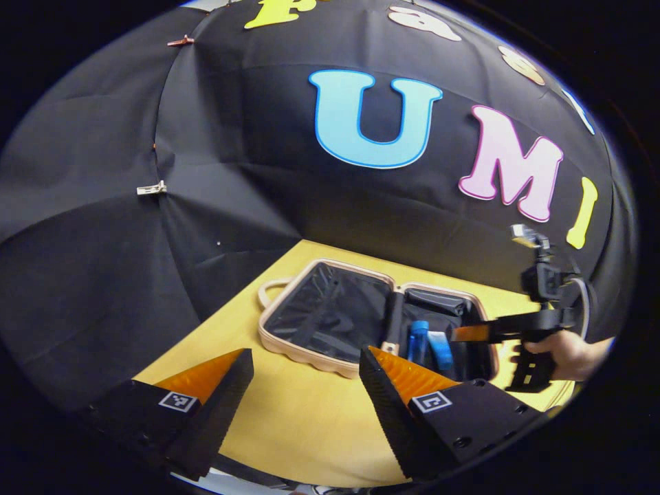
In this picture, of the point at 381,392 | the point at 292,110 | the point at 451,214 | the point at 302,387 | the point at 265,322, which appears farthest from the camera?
the point at 451,214

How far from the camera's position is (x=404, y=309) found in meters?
0.527

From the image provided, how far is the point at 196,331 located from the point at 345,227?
55.7cm

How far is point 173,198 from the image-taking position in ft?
1.745

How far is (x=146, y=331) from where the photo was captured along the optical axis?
0.451m

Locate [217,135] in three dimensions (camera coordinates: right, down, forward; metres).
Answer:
(-0.348, -0.412, 0.557)

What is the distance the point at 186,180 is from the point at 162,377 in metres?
0.610

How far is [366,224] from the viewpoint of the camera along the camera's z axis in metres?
0.689

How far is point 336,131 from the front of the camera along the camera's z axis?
19.67 inches

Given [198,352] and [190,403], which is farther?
[198,352]

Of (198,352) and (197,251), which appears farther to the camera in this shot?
(197,251)

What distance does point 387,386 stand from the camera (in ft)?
0.306

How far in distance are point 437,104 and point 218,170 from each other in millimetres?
690

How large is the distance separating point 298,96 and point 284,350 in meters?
0.677

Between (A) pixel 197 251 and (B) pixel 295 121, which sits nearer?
(B) pixel 295 121

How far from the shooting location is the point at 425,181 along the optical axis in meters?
0.524

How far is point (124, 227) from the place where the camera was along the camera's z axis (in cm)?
38.8

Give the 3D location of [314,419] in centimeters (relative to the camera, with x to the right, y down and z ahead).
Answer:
(-1.7, 31.4, 25.3)

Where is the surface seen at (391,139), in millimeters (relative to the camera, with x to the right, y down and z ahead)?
(158, -303, 481)

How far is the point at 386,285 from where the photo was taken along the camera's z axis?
1.818 feet

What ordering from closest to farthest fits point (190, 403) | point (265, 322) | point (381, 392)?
point (190, 403)
point (381, 392)
point (265, 322)

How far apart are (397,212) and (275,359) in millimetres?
525

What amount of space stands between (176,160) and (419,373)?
75.2 cm
